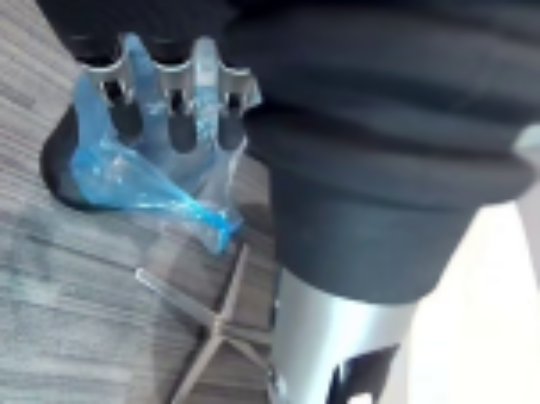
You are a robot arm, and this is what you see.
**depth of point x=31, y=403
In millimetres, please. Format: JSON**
{"result_mm": 512}

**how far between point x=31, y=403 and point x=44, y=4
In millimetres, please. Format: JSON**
{"result_mm": 655}

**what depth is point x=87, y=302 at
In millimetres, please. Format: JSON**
{"result_mm": 577}

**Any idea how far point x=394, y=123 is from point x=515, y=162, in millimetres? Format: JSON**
{"result_mm": 22}

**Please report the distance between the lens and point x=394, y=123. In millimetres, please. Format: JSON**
{"result_mm": 54}

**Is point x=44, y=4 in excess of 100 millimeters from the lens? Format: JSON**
{"result": false}

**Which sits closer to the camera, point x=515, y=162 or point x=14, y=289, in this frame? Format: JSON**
{"result": "point x=515, y=162"}

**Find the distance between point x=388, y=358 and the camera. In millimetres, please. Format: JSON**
{"result_mm": 78}

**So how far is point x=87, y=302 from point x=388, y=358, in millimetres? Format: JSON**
{"result_mm": 624}

